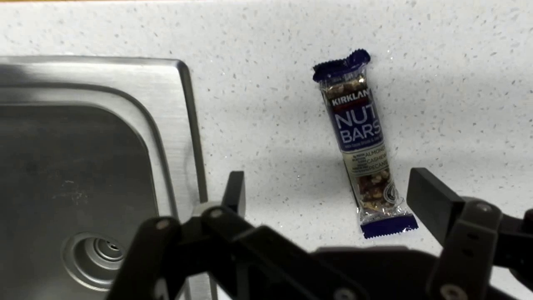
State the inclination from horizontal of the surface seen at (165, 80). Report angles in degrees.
about 2 degrees

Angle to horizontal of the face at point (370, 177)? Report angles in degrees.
about 9 degrees

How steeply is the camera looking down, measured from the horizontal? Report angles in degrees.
about 67 degrees

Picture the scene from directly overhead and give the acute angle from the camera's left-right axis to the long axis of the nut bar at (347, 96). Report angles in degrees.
about 69 degrees

